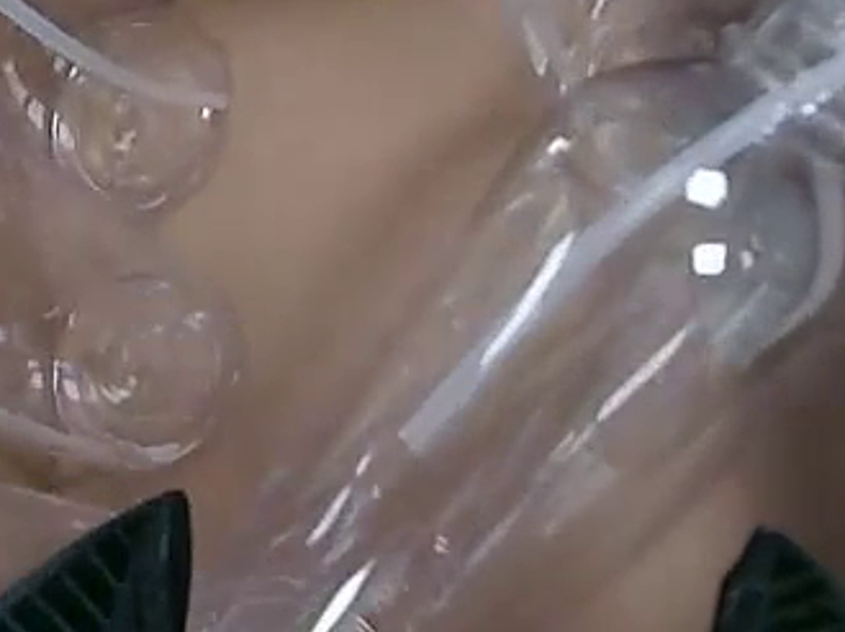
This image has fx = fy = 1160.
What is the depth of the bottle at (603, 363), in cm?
18.8
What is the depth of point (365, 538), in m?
0.192
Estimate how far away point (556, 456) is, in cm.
18.3
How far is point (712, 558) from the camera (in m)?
0.170
